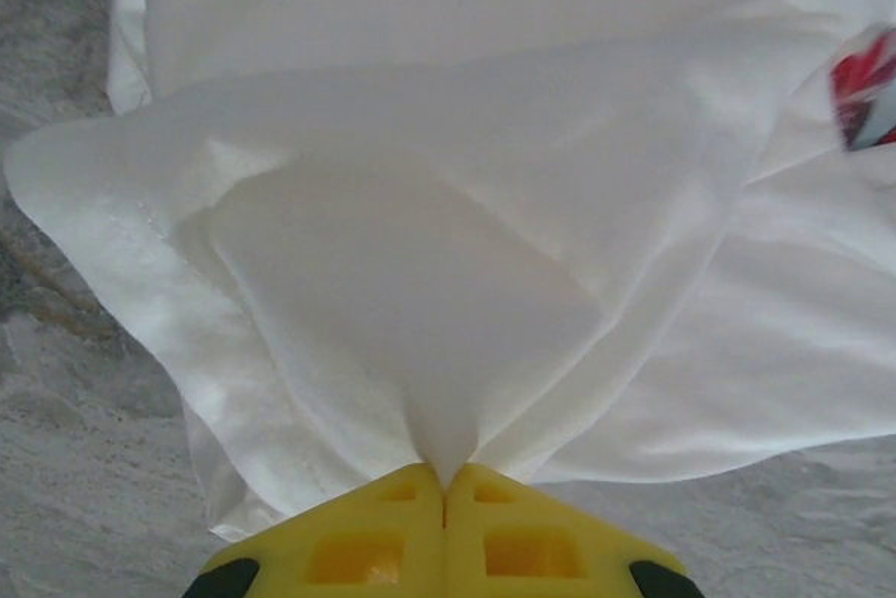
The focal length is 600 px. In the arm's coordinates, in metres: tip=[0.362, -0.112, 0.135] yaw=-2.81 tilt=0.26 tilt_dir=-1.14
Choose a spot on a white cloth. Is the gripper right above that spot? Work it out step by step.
White cloth: pixel (485, 187)
Spot straight below the gripper: (444, 461)
Error right in the picture ~ 0.010 m
Error up in the picture ~ 0.045 m
Picture right, in the arm's axes = (cos(yaw), sin(yaw)) = (cos(-2.81), sin(-2.81)) = (-0.946, -0.326)
Picture up, in the arm's axes = (-sin(yaw), cos(yaw)) = (0.326, -0.946)
Move = error right * picture right + error up * picture up = 0.010 * (-0.946, -0.326) + 0.045 * (0.326, -0.946) = (0.005, -0.046) m
Goal = tip + move = (0.362, -0.112) + (0.005, -0.046) = (0.367, -0.158) m
Distance to move = sqrt(0.005**2 + (-0.046)**2) = 0.046 m
Lined up (within 0.02 m)? 0.046 >= 0.02, so no
